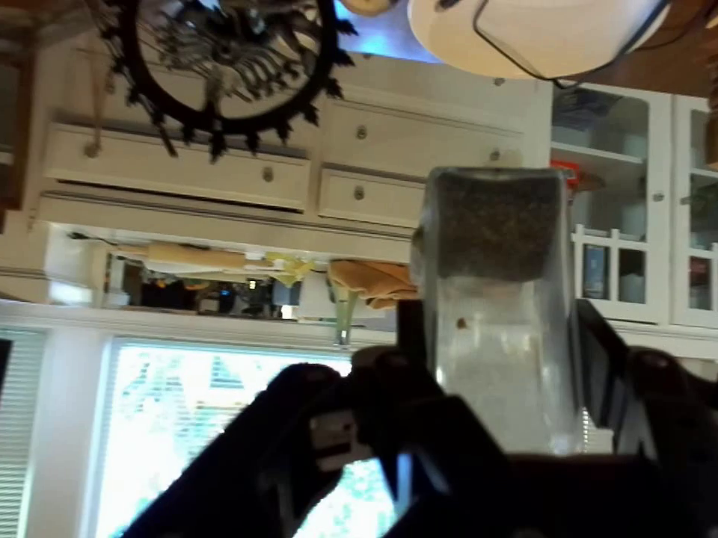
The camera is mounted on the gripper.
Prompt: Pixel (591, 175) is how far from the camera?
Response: Estimated at 1.956m.

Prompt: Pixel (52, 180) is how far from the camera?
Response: Estimated at 1.477m.

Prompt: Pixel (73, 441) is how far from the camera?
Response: Estimated at 1.829m.

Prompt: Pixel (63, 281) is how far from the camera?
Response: Estimated at 1.633m.

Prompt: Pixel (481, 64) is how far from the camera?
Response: Estimated at 0.563m.

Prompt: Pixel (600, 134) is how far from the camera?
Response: Estimated at 1.978m.

